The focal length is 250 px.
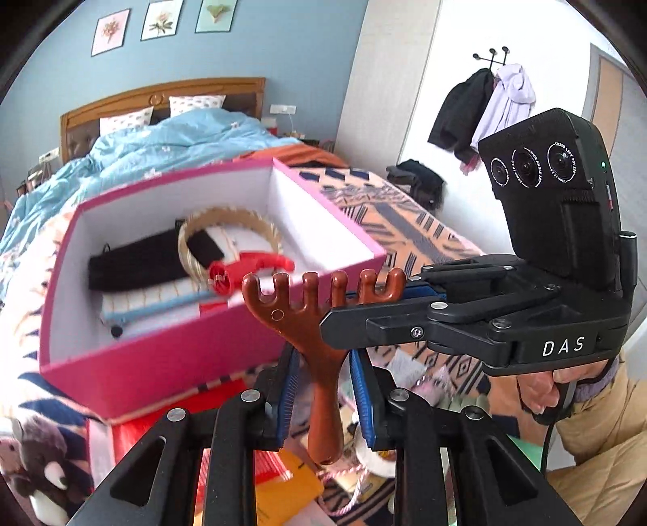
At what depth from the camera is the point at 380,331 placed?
0.092 meters

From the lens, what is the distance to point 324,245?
0.282 meters

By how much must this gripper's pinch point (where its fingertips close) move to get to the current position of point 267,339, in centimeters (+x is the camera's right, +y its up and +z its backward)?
(-4.6, -0.7, -6.2)

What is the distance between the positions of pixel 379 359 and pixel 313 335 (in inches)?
5.63

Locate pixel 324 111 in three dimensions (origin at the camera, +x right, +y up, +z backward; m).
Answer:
(-0.014, 1.672, -1.963)

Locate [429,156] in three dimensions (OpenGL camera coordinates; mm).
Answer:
(734, 916, -1490)

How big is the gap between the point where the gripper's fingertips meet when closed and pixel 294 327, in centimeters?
3.3

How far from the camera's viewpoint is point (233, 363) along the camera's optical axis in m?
0.189

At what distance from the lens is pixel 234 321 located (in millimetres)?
152

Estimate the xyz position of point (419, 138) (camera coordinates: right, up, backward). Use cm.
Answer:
(68.7, 107.0, -149.6)

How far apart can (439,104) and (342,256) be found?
1735mm

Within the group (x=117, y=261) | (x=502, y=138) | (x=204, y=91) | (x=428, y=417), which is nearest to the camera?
(x=428, y=417)

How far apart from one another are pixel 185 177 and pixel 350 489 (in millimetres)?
379

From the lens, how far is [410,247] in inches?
16.51

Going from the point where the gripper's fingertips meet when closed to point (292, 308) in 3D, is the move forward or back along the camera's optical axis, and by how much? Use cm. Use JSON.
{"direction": "back", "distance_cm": 2.4}

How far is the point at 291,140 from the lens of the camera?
112.3 centimetres

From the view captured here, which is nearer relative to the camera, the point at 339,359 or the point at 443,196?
the point at 339,359

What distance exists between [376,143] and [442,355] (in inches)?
81.00

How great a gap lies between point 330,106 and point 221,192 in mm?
2304

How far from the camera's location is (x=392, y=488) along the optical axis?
159mm

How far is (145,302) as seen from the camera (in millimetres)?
220

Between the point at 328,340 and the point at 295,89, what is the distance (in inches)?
93.83

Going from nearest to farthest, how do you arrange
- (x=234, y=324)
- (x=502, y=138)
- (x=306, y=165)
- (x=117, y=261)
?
1. (x=502, y=138)
2. (x=234, y=324)
3. (x=117, y=261)
4. (x=306, y=165)

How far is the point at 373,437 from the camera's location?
0.066m

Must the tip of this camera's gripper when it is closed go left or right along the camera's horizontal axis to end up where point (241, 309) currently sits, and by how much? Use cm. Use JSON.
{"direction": "left", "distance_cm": 5.2}

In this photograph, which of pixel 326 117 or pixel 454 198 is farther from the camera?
pixel 326 117

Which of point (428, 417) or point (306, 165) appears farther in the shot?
point (306, 165)
